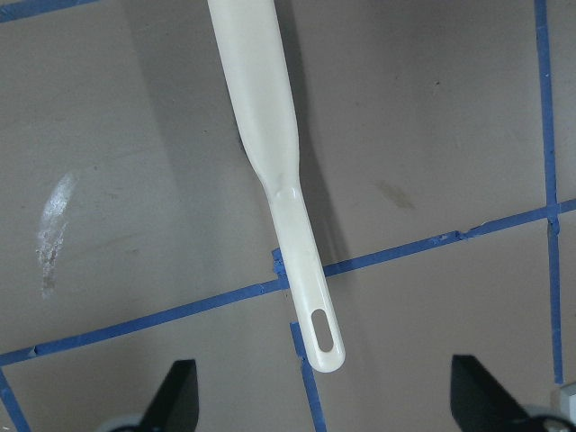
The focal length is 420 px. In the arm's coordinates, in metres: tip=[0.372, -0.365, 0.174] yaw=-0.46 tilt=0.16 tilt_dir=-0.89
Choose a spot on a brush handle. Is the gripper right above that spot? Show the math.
Brush handle: pixel (247, 31)
Going straight down, the gripper lands at: (272, 248)
Gap right in the image ~ -0.016 m
Gap up in the image ~ 0.150 m
Image right, in the arm's axes = (cos(yaw), sin(yaw)) = (cos(-0.46), sin(-0.46)) = (0.896, -0.444)
Image up, in the arm's axes = (-sin(yaw), cos(yaw)) = (0.444, 0.896)
Move = gap right * image right + gap up * image up = -0.016 * (0.896, -0.444) + 0.150 * (0.444, 0.896) = (0.052, 0.142) m
Target = tip + move = (0.372, -0.365) + (0.052, 0.142) = (0.424, -0.223) m
Distance to move = sqrt(0.052**2 + 0.142**2) = 0.151 m
Lined up (within 0.02 m)? 0.151 >= 0.02, so no
